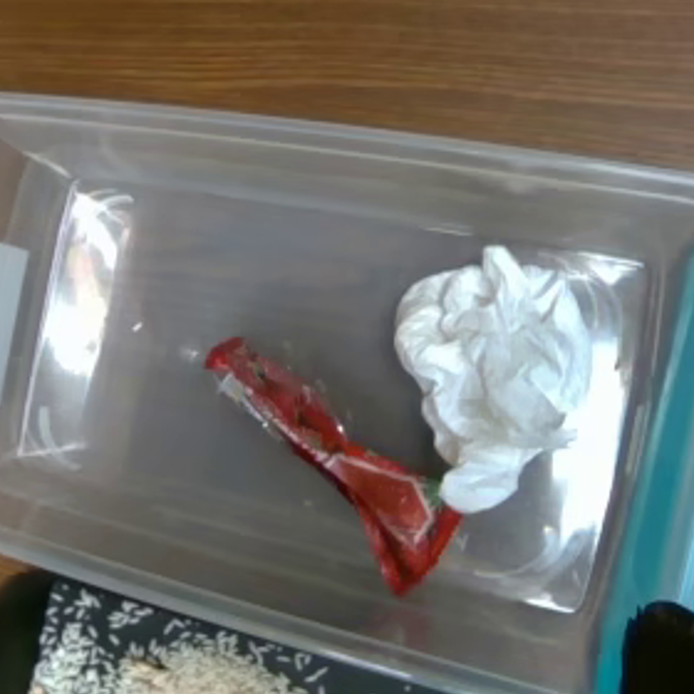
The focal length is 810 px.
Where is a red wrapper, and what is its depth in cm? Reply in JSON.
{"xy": [407, 521], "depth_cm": 35.6}
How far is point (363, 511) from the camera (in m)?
0.350
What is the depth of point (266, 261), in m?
0.404
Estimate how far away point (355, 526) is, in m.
0.382
